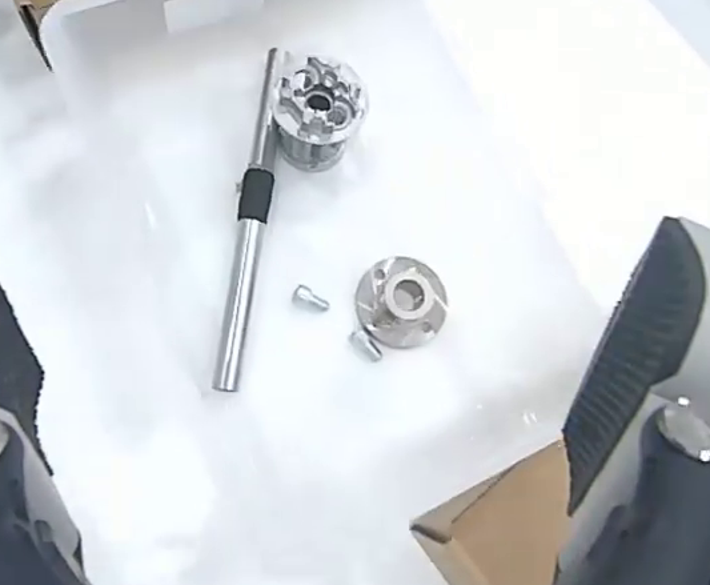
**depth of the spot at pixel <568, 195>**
43 cm

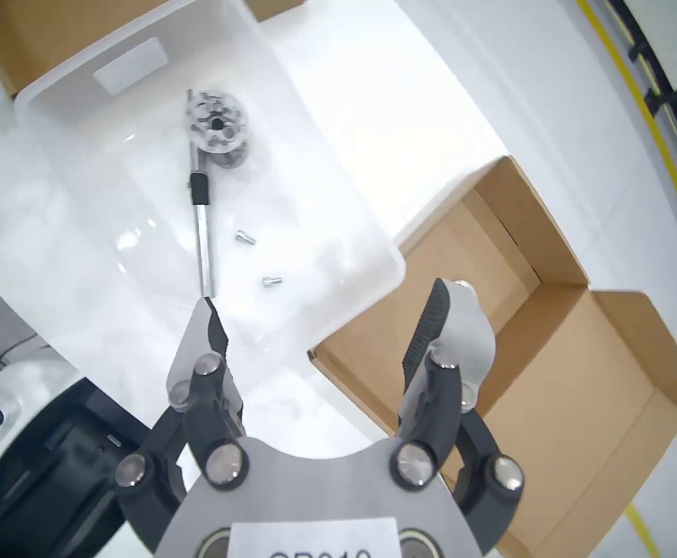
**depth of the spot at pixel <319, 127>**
31 cm

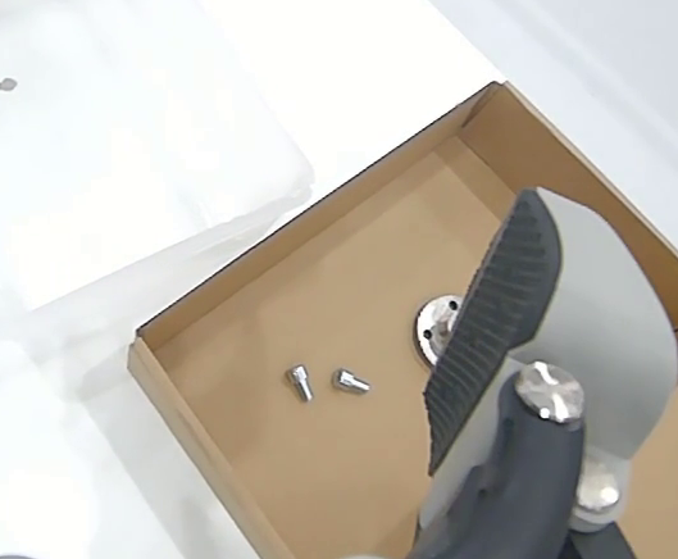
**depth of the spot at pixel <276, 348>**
40 cm

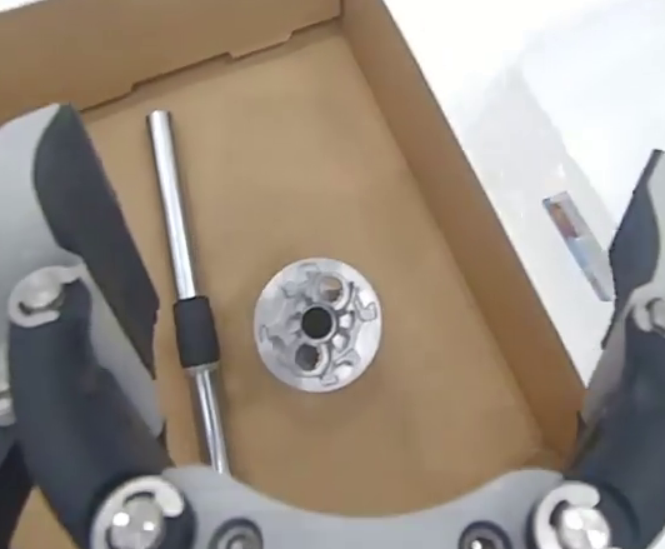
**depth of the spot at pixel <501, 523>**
7 cm

